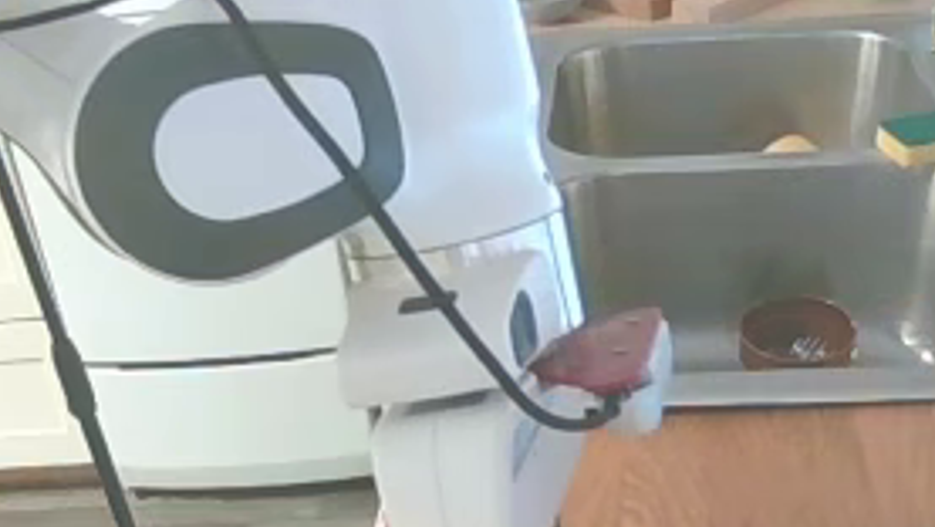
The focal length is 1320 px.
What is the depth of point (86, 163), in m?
0.44
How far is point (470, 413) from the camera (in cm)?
45.5
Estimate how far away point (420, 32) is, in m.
0.46
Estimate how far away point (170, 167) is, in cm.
43.1
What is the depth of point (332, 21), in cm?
45.4
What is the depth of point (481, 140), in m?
0.48
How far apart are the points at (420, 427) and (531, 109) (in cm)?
12.9
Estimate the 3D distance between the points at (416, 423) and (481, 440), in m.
0.03
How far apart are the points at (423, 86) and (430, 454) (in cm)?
13.0
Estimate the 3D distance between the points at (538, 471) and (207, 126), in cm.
18.3
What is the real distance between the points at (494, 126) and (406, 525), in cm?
14.7
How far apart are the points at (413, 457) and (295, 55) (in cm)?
14.0
